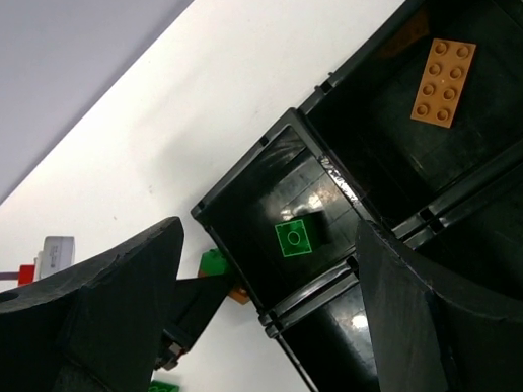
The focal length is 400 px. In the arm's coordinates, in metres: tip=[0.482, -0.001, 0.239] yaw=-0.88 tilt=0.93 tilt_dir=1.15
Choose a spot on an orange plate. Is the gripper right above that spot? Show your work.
Orange plate: at (443, 82)
Where the gripper would land: (410, 184)
Offset right in the picture ≈ 0.025 m
Offset up in the picture ≈ 0.081 m
Picture right, in the arm's axes = (cos(yaw), sin(yaw)) = (cos(-0.88), sin(-0.88)) = (0.637, -0.771)
Picture up, in the arm's axes = (-sin(yaw), cos(yaw)) = (0.771, 0.637)
Move = offset right × picture right + offset up × picture up = 0.025 × (0.637, -0.771) + 0.081 × (0.771, 0.637) = (0.078, 0.032) m
Goal = tip + move = (0.482, -0.001) + (0.078, 0.032) = (0.560, 0.031) m
Length of the move = √(0.078² + 0.032²) = 0.084 m
Lined up (within 0.02 m)? 0.084 ≥ 0.02, so no
